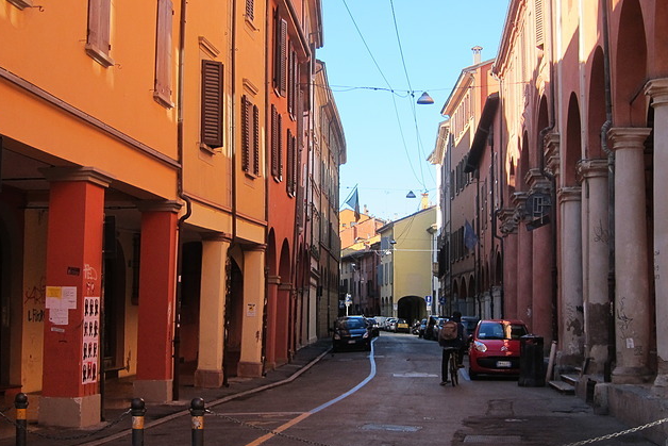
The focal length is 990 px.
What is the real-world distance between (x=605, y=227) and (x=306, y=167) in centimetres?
2167

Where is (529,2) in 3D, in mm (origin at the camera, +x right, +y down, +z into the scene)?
(6553, -7390, 33251)

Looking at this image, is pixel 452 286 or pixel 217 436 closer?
pixel 217 436

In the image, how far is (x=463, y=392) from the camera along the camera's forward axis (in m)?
21.7

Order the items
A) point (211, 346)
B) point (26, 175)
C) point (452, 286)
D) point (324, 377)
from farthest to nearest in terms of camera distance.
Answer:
point (452, 286), point (324, 377), point (211, 346), point (26, 175)

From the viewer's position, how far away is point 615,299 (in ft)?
56.9

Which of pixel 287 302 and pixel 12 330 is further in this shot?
pixel 287 302

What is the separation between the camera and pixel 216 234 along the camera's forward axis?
71.0 feet

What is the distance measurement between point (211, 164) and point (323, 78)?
1140 inches

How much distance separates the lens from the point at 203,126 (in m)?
20.2

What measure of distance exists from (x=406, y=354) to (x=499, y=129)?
38.1 ft

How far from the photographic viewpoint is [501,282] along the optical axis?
140ft

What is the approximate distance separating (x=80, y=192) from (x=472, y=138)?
135 feet

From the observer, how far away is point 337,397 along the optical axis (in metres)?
20.0

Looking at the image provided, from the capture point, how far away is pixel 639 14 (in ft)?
55.0

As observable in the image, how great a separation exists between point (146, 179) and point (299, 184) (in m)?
18.0

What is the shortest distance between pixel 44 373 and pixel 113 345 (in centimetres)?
1093

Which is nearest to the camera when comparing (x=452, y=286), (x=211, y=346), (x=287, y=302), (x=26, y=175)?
(x=26, y=175)

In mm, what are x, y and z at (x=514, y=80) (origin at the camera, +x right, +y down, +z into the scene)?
(7170, -5667, 39341)

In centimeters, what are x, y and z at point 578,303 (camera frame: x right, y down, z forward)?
(572, 189, 2308)

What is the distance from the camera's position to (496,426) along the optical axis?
15.1 m

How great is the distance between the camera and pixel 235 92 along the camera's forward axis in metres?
22.9

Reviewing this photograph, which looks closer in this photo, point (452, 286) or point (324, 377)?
point (324, 377)
